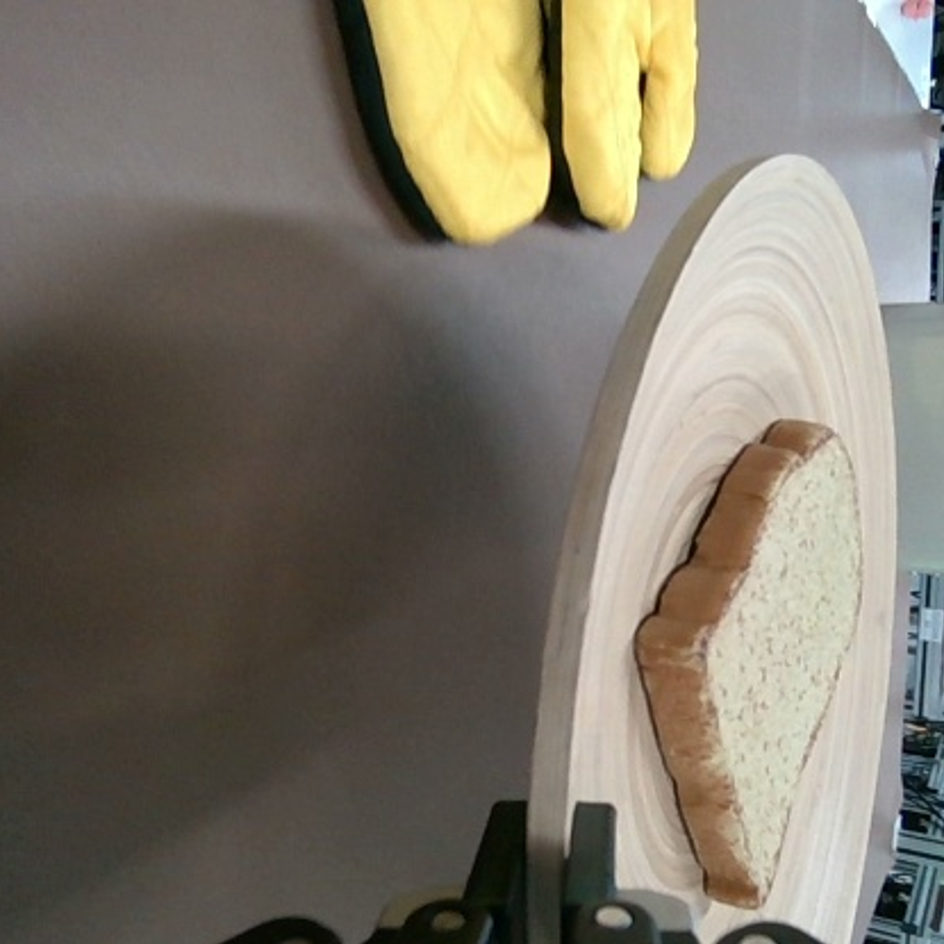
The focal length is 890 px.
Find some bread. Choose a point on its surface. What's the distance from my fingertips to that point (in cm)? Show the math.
Where the fingertips would meet: at (550, 889), depth ~ 16.4 cm
Bread: at (742, 647), depth ~ 22.0 cm
Ahead = object depth - fingertip depth = 22.0 - 16.4 = 5.6 cm
Right of the fingertips ~ 4.4 cm
Down from the fingertips ~ -4.0 cm
Distance = sqrt(ahead**2 + right**2 + down**2) = sqrt(5.6**2 + 4.4**2 + (-4.0)**2) = 8.2 cm
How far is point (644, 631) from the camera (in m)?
0.204
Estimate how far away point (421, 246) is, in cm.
29.0
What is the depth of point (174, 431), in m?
0.213
